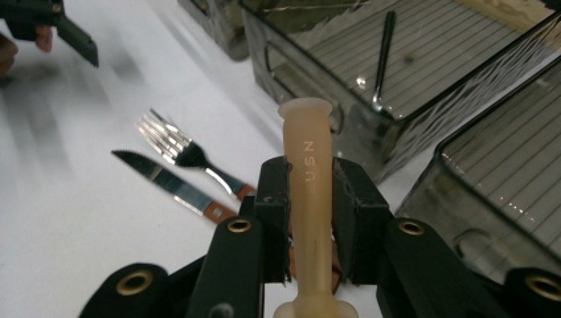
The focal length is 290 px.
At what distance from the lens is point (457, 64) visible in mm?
263

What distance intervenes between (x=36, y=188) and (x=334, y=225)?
0.820ft

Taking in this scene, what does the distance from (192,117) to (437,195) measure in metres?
0.199

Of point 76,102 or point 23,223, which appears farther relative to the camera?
point 76,102

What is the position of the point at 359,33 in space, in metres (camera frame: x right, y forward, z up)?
(0.082, 0.296, 0.130)

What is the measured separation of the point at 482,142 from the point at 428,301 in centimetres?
21.0

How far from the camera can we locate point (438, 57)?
27.0 centimetres

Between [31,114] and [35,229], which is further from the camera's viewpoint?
[31,114]

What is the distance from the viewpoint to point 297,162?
9.4cm

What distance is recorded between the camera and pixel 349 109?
161mm

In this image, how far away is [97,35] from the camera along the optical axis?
33.2 centimetres

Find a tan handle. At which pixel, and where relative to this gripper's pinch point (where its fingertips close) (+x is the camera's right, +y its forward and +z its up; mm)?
(307, 199), offset (0, -22, -4)

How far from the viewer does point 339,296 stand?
0.555 ft

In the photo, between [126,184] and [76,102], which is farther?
[76,102]

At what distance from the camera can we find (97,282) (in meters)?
0.184

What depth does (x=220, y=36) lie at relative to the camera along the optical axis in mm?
278

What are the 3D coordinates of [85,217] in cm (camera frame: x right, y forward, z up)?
(-14.2, 20.9, -4.2)

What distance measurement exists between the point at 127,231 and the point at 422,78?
0.271 m
